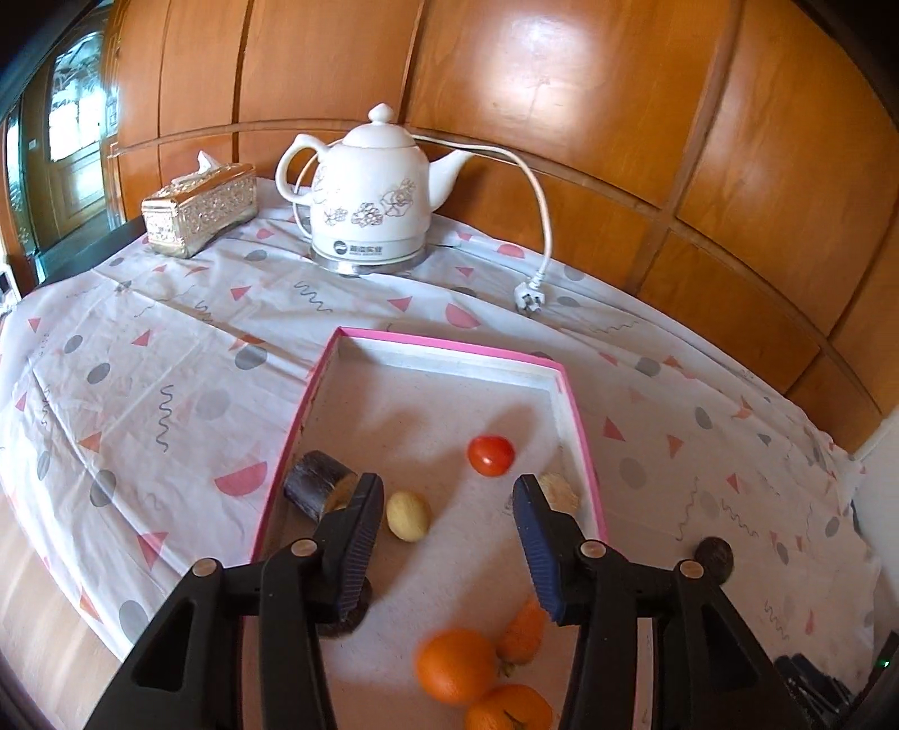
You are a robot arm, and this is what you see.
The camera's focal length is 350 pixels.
From the red tomato seen at <491, 455> to the tissue box seen at <201, 204> it is 49.7 cm.
Edge to edge, the red tomato spans 3.0 cm.
